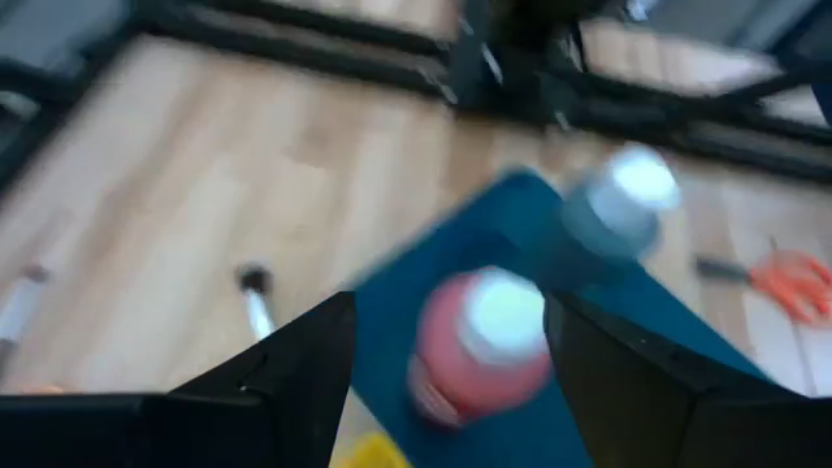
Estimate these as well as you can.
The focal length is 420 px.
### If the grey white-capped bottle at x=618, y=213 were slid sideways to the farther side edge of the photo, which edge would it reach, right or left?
Left.

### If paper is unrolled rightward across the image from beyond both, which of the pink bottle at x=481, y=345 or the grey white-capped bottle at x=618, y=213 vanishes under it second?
The grey white-capped bottle.

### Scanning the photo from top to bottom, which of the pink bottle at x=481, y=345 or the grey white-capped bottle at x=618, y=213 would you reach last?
The pink bottle.

